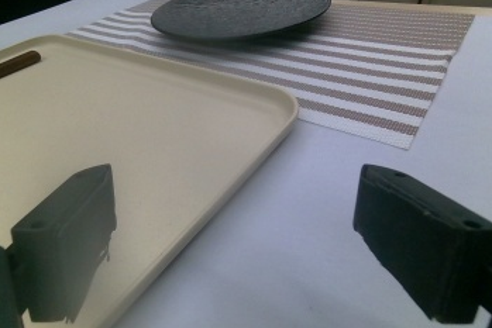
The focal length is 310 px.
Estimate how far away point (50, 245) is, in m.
0.064
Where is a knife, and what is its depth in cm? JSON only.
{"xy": [27, 58], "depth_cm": 34.8}
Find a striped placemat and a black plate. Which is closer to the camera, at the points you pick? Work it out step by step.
Striped placemat: pixel (360, 64), depth ~ 26.0 cm
Black plate: pixel (203, 16), depth ~ 38.8 cm
Compare the depths: 26.0 < 38.8
Closer to the camera: striped placemat
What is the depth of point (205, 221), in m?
0.145
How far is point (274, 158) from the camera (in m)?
0.185
